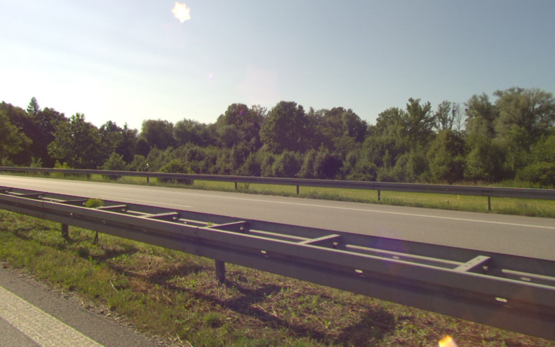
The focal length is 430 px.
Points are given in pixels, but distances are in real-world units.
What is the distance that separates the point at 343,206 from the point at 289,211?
289cm

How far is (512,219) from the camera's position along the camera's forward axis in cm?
1188

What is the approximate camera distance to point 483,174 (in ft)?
137

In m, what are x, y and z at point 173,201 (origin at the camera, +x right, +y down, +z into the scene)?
(-3.88, 0.98, 16.06)

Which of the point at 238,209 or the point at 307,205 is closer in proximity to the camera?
the point at 238,209

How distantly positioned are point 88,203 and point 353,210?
28.7 feet

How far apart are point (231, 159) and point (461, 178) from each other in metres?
42.3

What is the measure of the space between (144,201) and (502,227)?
11242 mm

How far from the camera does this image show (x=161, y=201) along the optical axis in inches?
615

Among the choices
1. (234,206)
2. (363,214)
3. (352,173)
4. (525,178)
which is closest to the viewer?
(363,214)

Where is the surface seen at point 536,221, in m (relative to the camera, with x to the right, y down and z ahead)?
(6.73, 1.21, 11.41)

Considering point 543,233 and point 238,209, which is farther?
point 238,209

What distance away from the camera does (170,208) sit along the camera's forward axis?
13.0 metres

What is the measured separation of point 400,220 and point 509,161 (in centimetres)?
3756

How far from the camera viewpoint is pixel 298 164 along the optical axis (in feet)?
203

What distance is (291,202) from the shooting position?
16.0 metres

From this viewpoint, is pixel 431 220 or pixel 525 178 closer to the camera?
pixel 431 220

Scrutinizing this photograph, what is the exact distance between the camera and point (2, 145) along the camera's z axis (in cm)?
5295

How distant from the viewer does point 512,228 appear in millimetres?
10119

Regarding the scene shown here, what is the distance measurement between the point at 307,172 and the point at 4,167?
122 feet

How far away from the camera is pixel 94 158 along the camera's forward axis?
4360 centimetres

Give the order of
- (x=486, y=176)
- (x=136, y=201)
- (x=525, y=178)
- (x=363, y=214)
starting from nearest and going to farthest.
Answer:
(x=363, y=214) < (x=136, y=201) < (x=525, y=178) < (x=486, y=176)

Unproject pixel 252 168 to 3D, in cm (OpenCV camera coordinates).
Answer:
(-406, -80, 6978)
